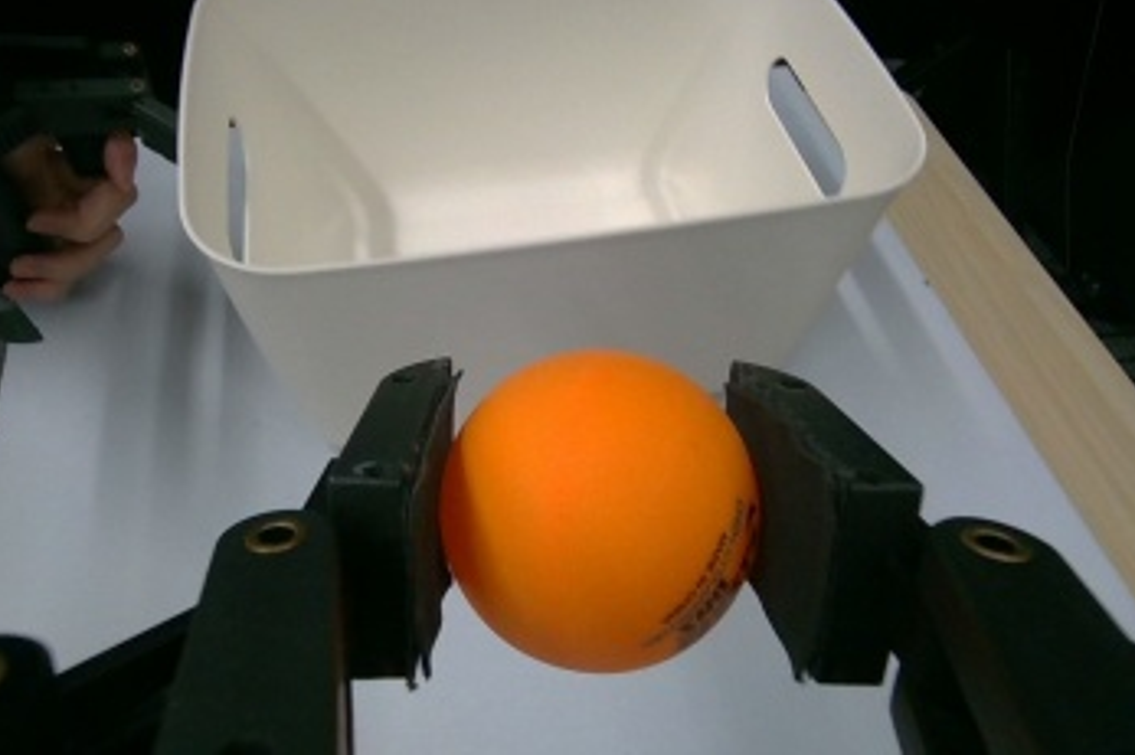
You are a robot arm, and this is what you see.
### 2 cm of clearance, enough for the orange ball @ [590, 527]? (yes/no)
no

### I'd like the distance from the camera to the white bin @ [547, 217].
43.0 cm

